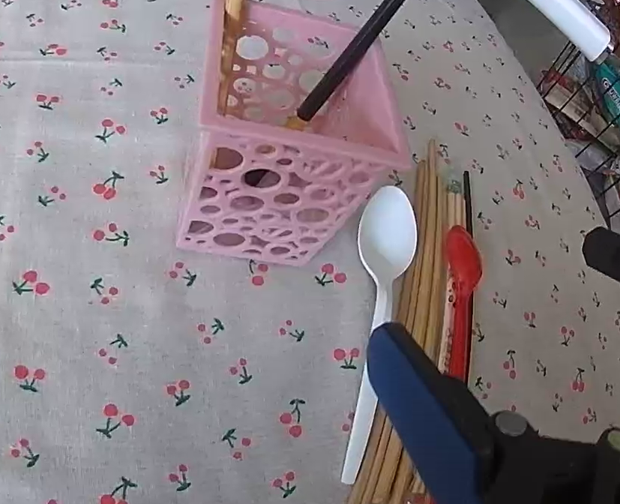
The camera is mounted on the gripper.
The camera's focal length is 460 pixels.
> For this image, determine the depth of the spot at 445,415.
3.3 in
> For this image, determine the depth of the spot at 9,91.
8.3 in
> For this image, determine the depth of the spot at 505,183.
13.4 in
